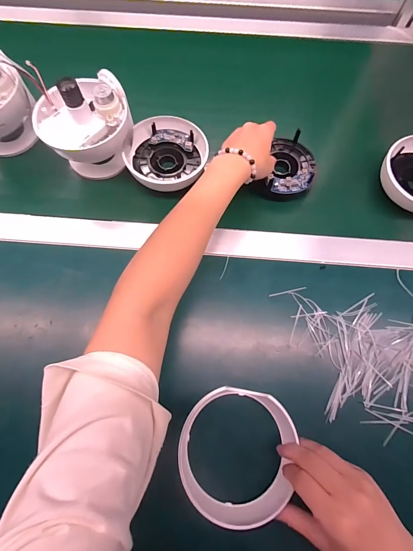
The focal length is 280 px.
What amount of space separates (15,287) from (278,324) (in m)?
0.340

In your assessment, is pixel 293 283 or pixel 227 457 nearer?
pixel 227 457

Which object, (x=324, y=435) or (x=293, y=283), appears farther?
(x=293, y=283)

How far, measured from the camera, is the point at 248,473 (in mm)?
297

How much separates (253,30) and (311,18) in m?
0.132

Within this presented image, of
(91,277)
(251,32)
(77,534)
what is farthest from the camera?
(251,32)

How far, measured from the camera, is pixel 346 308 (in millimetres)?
353

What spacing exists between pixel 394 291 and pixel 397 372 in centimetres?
10.1

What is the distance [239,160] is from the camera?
1.031ft

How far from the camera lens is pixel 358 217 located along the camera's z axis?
0.844m

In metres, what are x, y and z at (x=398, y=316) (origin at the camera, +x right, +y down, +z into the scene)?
(0.243, 0.051, 0.351)

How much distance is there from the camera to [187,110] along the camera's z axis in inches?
34.03

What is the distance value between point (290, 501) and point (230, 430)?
0.086 metres

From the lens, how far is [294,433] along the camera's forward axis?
0.911 feet

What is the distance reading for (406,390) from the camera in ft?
1.066

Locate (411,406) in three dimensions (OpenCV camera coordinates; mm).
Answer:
(236, 151, 321)

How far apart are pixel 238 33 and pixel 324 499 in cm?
91.7

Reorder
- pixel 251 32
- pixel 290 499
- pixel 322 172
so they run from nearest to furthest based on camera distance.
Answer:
pixel 290 499, pixel 251 32, pixel 322 172

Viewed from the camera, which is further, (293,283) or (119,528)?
(293,283)

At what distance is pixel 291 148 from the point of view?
421 mm

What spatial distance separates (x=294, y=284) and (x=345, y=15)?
2.035ft

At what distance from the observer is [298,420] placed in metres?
0.313

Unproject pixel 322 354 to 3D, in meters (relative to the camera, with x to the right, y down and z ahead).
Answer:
(0.141, 0.096, 0.337)
